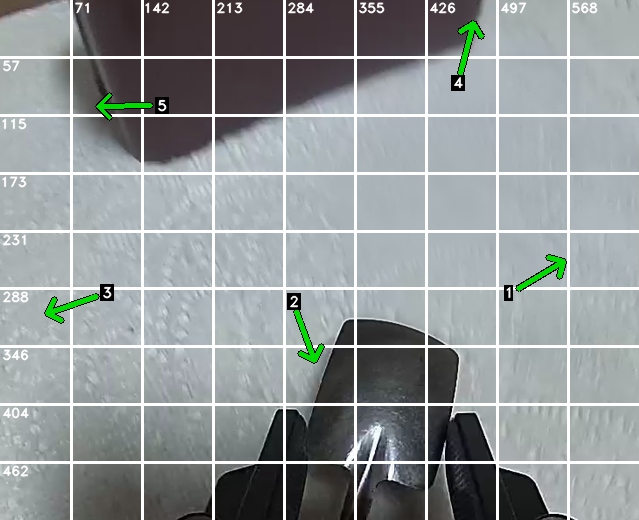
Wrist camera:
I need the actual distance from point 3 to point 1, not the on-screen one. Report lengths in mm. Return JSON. {"result_mm": 194}
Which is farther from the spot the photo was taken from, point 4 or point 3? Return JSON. {"result": "point 4"}
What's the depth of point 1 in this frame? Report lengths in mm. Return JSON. {"result_mm": 187}
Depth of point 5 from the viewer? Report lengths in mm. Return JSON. {"result_mm": 252}
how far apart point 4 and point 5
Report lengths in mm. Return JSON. {"result_mm": 200}
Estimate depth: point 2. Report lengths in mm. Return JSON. {"result_mm": 171}
